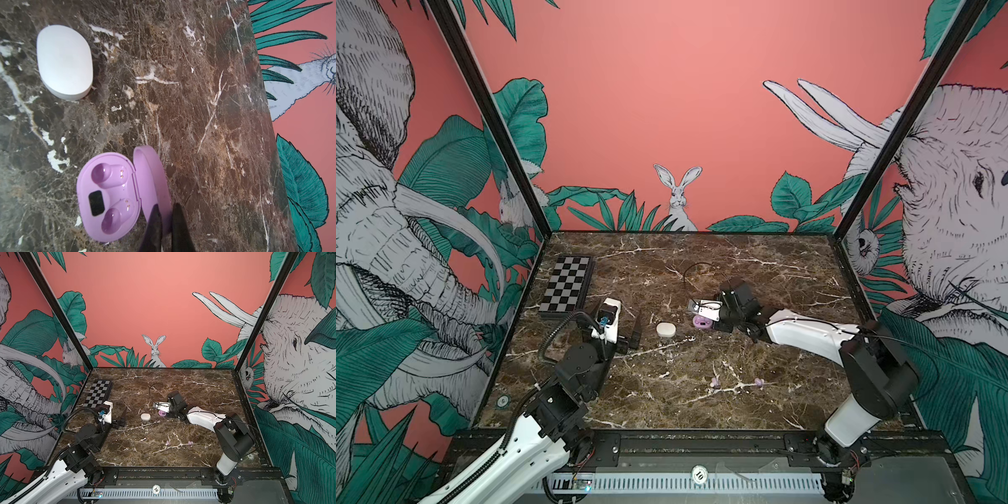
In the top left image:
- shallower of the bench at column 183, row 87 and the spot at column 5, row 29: The spot at column 5, row 29
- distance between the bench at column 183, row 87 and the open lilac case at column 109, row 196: 0.178 metres
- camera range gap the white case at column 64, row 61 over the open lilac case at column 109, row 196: 0.024 metres
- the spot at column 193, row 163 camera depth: 0.218 metres
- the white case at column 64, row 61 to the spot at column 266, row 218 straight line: 0.434 metres
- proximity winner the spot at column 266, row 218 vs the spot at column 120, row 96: The spot at column 120, row 96
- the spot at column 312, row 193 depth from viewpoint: 0.365 metres
